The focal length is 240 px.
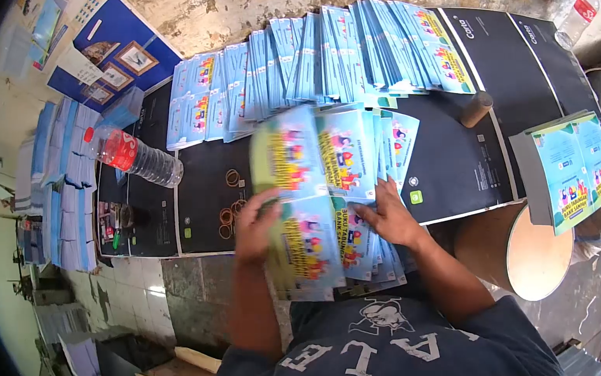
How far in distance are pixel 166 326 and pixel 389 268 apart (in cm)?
199.1

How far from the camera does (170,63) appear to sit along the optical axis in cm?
64.3

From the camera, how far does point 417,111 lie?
47.3 centimetres

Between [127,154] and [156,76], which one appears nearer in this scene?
[127,154]

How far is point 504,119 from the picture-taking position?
39.4 cm

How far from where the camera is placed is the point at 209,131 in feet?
1.938

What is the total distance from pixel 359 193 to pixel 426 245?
0.476 feet

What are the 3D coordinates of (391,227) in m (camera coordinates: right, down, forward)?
(0.148, 0.066, 0.369)

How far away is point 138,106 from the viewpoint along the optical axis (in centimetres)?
73.4

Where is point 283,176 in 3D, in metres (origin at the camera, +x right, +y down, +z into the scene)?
(-0.028, -0.020, 0.402)

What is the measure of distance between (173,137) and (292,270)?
48.7 cm

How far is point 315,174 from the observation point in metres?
0.384

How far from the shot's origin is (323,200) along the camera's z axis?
37.6 centimetres

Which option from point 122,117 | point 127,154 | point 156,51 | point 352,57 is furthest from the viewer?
point 122,117

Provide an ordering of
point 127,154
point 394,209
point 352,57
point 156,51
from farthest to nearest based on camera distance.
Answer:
point 156,51 > point 352,57 > point 127,154 > point 394,209

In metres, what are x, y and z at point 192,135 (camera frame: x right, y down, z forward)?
(-0.299, -0.138, 0.597)

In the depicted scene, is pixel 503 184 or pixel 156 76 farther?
pixel 156 76

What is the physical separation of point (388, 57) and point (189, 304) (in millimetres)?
1839

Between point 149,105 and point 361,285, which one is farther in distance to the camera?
point 149,105

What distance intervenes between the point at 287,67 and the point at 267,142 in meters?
0.241

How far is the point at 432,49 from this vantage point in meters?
0.445

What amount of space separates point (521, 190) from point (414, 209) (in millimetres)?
276

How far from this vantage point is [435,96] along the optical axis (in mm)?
464
